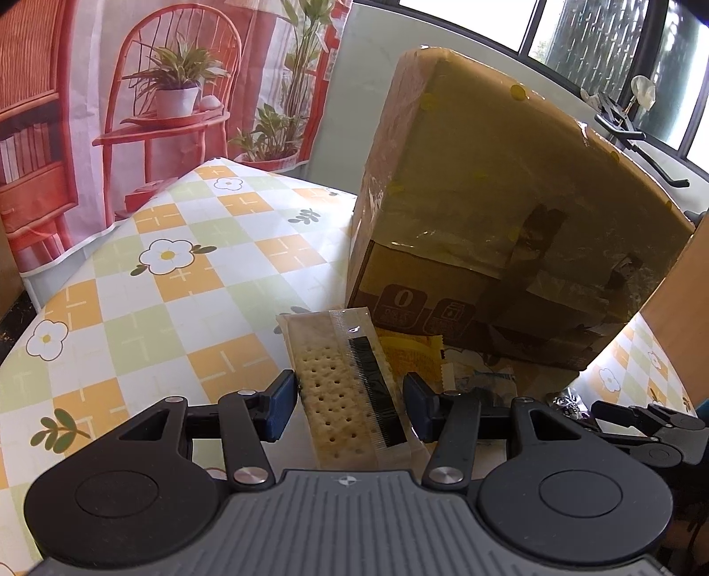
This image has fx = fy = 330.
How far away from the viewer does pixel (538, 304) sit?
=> 24.1 cm.
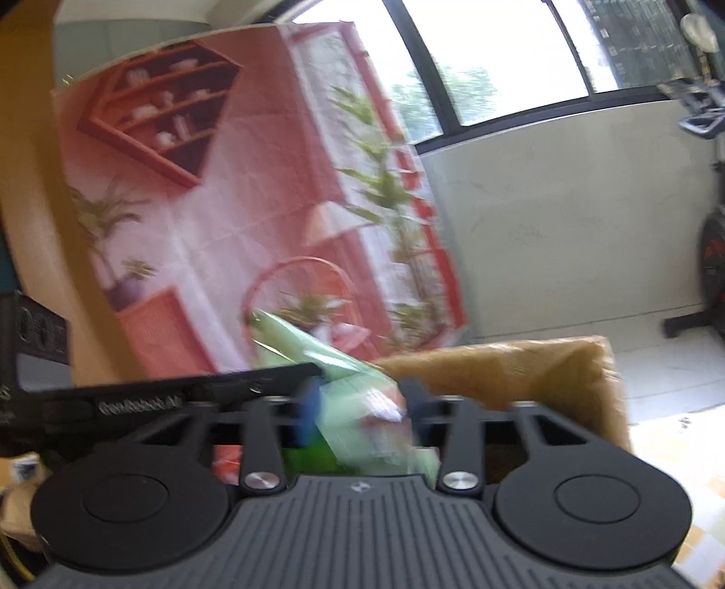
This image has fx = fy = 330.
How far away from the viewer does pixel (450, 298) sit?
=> 143.6 cm.
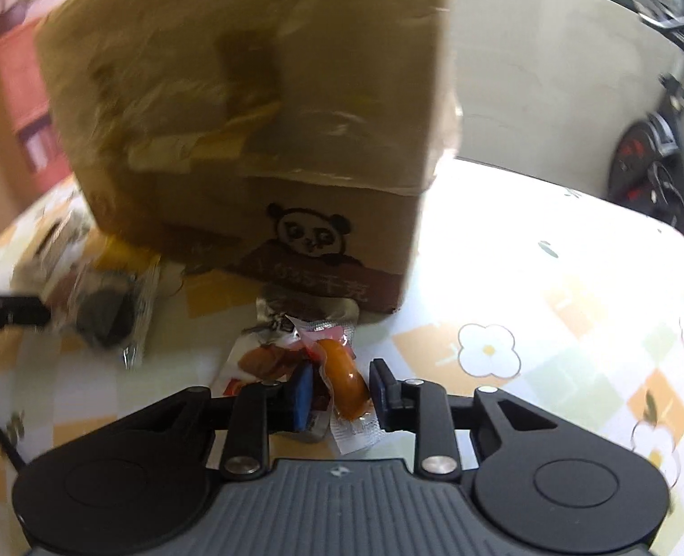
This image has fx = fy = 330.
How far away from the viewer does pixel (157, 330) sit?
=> 19.1 cm.
